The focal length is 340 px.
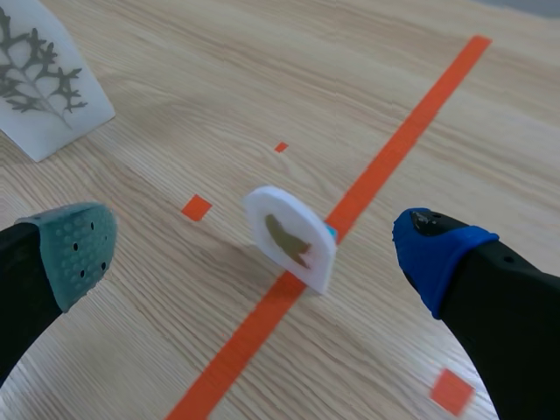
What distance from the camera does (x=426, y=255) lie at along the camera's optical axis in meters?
0.094

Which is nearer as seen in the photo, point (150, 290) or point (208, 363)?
point (208, 363)

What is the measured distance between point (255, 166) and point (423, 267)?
8.52 inches

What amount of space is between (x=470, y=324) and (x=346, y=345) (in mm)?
145

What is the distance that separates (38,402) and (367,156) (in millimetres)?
291

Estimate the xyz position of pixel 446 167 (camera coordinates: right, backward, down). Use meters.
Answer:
(0.130, -0.276, -0.033)

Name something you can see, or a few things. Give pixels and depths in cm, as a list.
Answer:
- fern-like leaf [45, 88]: 28.6 cm

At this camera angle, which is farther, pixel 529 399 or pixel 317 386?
pixel 317 386

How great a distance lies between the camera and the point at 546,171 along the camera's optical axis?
26.5 cm

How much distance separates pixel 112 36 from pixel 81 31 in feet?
0.172

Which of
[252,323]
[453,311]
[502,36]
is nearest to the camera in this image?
[453,311]

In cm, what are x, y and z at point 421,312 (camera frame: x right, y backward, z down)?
(8.8, -22.0, 6.8)

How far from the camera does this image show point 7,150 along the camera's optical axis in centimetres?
33.9

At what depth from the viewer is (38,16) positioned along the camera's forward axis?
0.835 ft

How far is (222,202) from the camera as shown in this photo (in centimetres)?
28.0

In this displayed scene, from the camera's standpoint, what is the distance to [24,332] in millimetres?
83

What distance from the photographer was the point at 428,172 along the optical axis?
275mm

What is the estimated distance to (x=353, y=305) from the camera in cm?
22.7
